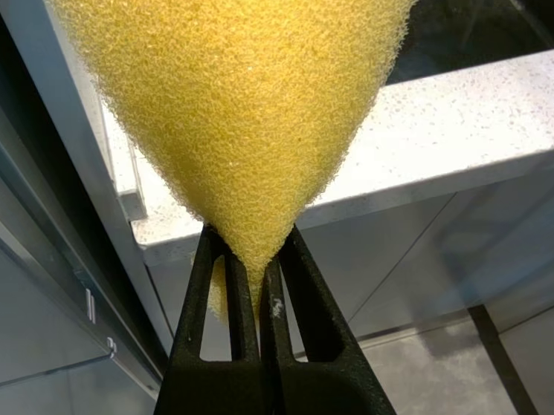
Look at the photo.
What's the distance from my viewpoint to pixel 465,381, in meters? Maybe 1.109 m.
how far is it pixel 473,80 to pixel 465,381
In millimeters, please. I get 848 mm.
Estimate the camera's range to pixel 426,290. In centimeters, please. 79.7 cm.
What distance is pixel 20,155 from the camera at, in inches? 8.8 in, roughly.
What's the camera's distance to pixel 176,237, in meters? Maybe 0.346 m.
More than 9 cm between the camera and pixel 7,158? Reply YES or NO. YES
